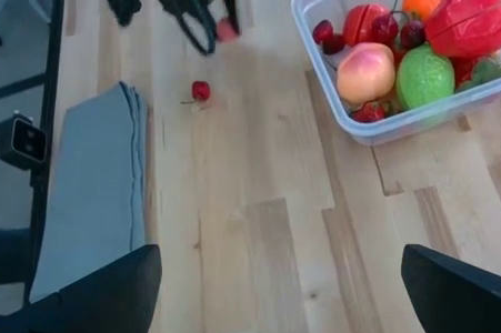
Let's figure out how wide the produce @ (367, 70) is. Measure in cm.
roughly 5 centimeters

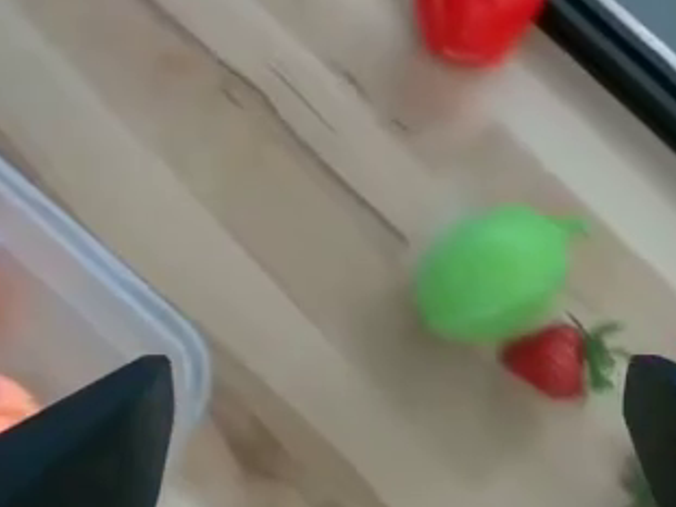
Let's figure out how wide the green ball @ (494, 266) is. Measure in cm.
roughly 5 centimeters

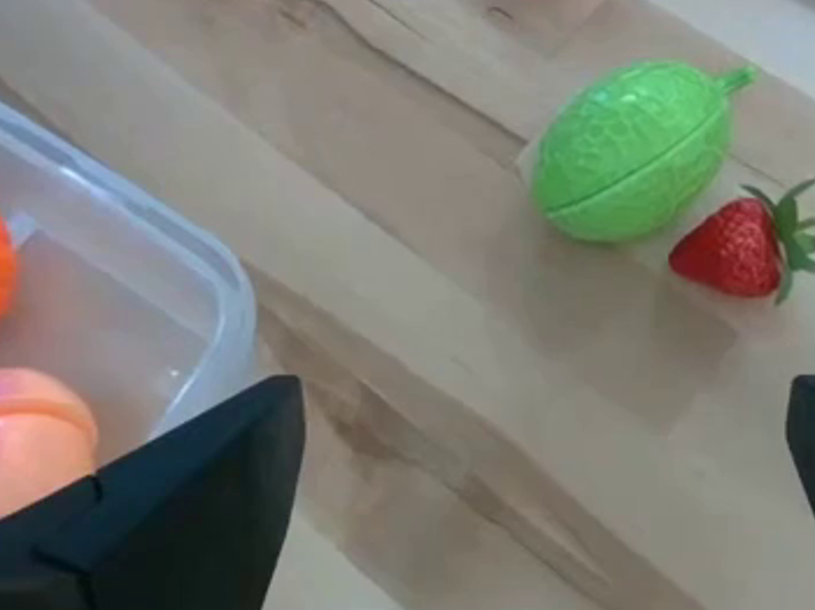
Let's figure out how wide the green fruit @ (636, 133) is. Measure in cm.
roughly 5 centimeters

